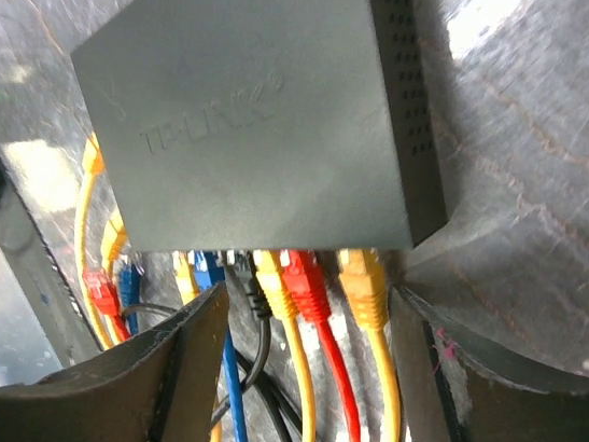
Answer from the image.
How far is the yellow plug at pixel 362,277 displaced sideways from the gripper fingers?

Compared with the fingertips, the yellow plug at pixel 362,277 sits off to the side by 0.018 m to the right.

